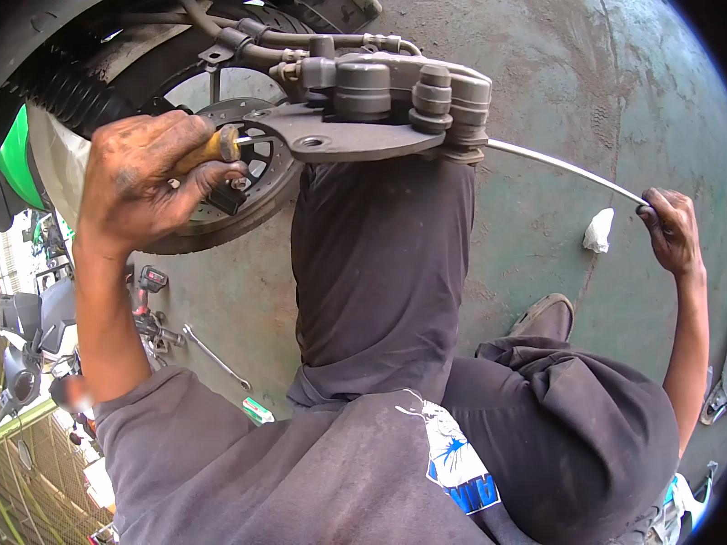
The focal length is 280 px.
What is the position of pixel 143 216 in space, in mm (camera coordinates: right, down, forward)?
(-134, -36, 131)

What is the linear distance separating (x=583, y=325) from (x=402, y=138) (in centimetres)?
52.6

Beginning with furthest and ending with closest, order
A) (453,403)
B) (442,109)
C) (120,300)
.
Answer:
(453,403), (120,300), (442,109)

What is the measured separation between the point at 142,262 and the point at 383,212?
4.377 ft

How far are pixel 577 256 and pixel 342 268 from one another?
0.434 m

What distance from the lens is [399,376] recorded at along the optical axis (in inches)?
11.57

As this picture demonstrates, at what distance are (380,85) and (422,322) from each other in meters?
0.198

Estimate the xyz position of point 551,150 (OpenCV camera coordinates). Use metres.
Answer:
(0.324, -0.208, 0.367)

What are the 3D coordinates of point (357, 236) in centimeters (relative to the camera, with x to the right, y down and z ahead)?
(-0.5, -2.8, 22.3)

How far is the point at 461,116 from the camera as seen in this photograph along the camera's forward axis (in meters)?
0.125

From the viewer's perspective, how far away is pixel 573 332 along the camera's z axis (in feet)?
1.380

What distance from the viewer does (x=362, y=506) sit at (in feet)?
0.469

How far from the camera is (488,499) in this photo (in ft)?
0.467

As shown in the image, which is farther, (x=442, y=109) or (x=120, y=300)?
(x=120, y=300)

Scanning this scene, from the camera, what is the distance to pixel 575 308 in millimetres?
413

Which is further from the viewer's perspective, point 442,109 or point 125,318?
point 125,318

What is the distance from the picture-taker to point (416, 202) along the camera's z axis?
20.5 cm

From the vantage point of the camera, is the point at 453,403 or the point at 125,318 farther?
the point at 453,403

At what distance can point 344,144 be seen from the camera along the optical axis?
0.112 meters

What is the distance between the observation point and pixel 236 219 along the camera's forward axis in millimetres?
484

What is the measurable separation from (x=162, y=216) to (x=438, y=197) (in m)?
0.196

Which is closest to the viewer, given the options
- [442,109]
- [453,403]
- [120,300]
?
[442,109]

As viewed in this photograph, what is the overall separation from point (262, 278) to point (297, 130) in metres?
0.631
